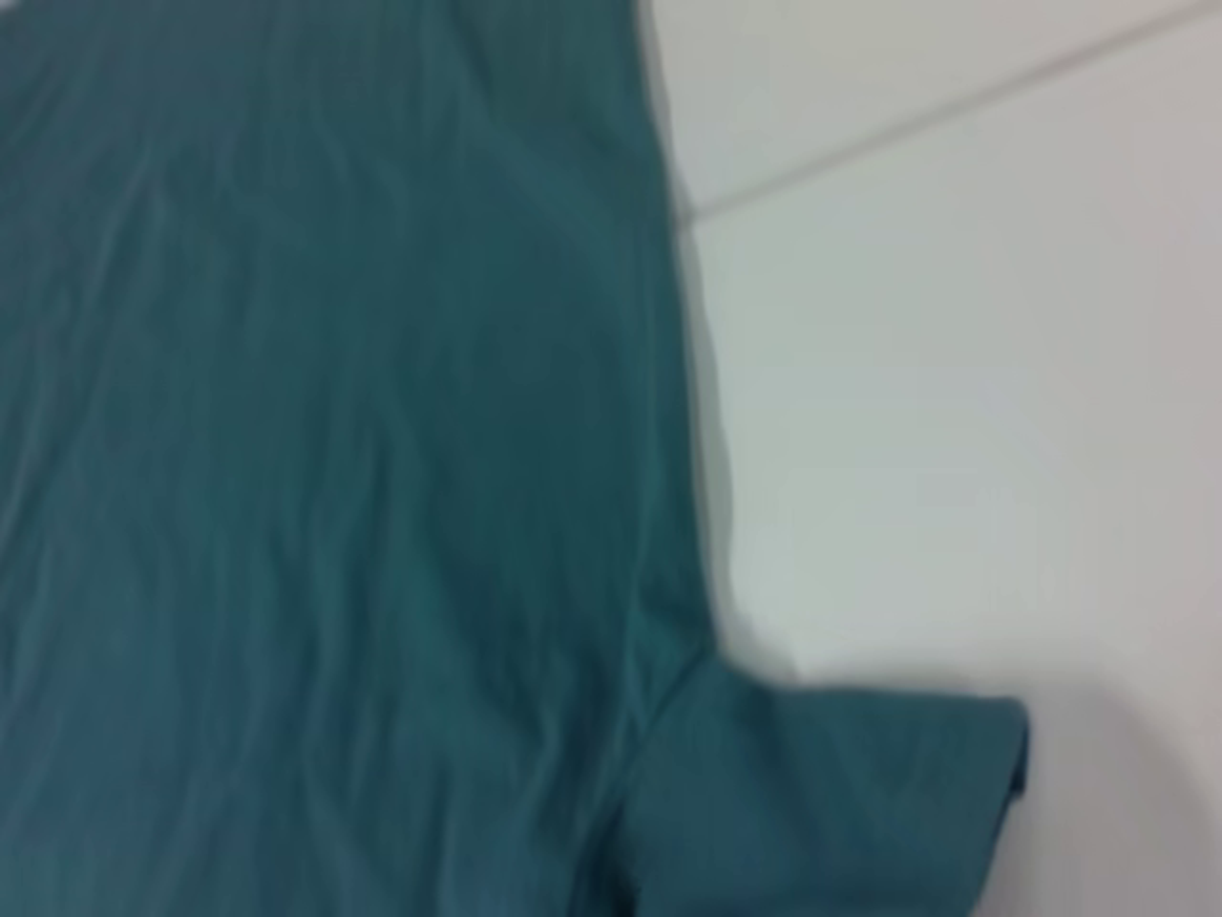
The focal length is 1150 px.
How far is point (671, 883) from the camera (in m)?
0.265
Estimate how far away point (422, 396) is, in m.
0.368
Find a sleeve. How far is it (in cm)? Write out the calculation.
Pixel: (774, 803)
Endpoints: (627, 780), (997, 832)
Apparent span = √((997 - 627)² + (832 - 780)²) = 374 px
Real span ≈ 8.5 cm
Depth = focal length × real span / apparent span = 1150 × 8.5 / 374 = 26.1 cm
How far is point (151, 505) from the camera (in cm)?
39.7
